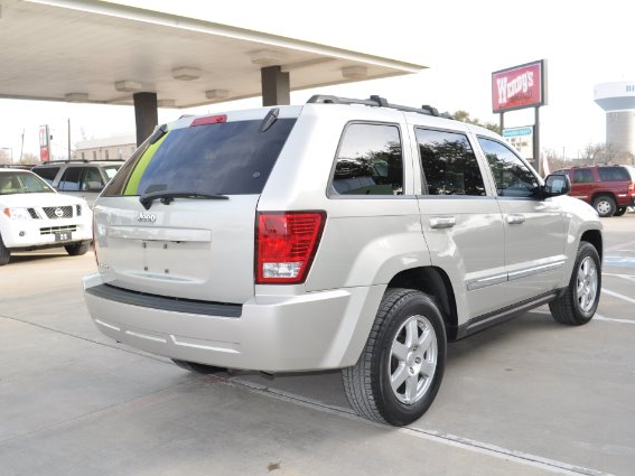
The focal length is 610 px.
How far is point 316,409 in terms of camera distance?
393cm

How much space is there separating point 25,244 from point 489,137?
8913 mm

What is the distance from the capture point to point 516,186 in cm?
496

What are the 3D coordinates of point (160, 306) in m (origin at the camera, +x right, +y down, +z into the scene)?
(-0.88, 0.38, 3.41)

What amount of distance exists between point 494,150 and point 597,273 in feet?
6.96

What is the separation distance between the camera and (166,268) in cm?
348

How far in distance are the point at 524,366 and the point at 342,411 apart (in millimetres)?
1632

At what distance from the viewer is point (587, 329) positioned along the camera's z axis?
5.73 meters

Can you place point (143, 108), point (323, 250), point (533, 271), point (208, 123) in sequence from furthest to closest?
point (143, 108) > point (533, 271) > point (208, 123) > point (323, 250)

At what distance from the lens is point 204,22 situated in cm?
1444

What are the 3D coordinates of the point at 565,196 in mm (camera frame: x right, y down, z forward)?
(2324, -389, 5708)

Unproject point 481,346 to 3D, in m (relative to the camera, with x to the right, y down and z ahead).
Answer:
(1.41, 0.94, 5.26)

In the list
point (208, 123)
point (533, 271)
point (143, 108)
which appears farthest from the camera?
point (143, 108)

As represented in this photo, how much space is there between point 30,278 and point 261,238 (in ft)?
25.2

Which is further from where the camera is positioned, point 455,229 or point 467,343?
point 467,343

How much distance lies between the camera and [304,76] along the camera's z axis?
2138cm

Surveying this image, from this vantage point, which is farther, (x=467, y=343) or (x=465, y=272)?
(x=467, y=343)

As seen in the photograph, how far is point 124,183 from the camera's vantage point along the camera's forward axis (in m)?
4.09

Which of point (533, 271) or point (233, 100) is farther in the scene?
point (233, 100)

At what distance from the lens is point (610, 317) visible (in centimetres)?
623

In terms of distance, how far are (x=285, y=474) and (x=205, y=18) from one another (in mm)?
13034

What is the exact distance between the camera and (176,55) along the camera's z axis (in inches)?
681

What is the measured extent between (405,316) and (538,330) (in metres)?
2.73
